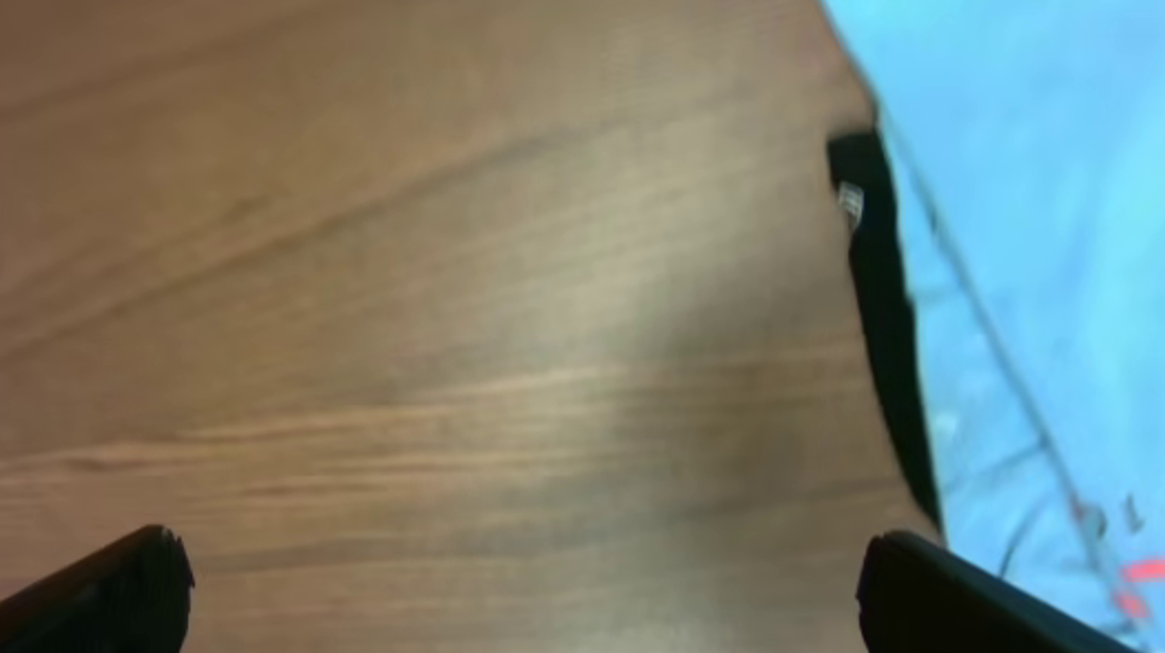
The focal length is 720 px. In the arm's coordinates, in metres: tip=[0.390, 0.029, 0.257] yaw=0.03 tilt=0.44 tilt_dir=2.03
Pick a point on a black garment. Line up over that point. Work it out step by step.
Black garment: pixel (862, 178)
Spot straight below the gripper: (628, 361)
Error right in the picture ≈ 0.103 m
Error up in the picture ≈ 0.085 m
Picture right, in the arm's axes = (cos(yaw), sin(yaw)) = (cos(0.03), sin(0.03)) = (1.000, 0.030)
Picture up, in the arm's axes = (-sin(yaw), cos(yaw)) = (-0.030, 1.000)
Move = error right × picture right + error up × picture up = 0.103 × (1.000, 0.030) + 0.085 × (-0.030, 1.000) = (0.100, 0.088) m
New position = tip + move = (0.390, 0.029) + (0.100, 0.088) = (0.490, 0.117) m
Length of the move = √(0.100² + 0.088²) = 0.133 m
Lined up before the move (within 0.02 m)? 0.133 ≥ 0.02, so no
